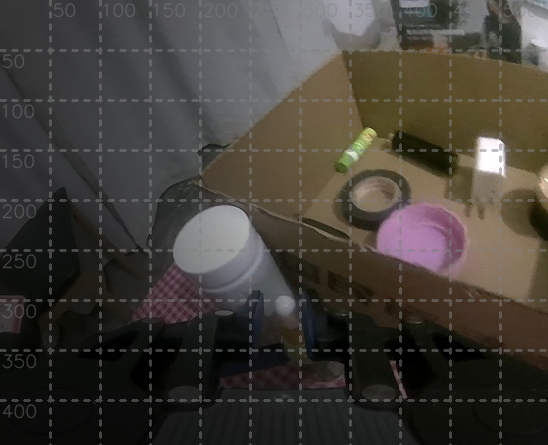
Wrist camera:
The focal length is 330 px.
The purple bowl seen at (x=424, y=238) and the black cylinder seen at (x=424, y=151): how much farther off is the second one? approximately 4.9 cm
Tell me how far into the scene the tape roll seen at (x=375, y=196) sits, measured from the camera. approximately 29.9 cm
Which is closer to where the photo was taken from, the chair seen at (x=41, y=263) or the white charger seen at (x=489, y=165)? the white charger
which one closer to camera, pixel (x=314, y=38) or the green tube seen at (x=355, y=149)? the green tube seen at (x=355, y=149)
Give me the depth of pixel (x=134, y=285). approximately 103.4 cm
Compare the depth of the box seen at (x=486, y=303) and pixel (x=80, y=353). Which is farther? the box seen at (x=486, y=303)
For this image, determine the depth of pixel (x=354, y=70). approximately 31.3 cm
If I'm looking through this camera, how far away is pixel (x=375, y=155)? approximately 34.3 cm
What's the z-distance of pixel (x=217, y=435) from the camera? approximately 4.6 cm
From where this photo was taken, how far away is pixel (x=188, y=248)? approximately 19.3 cm
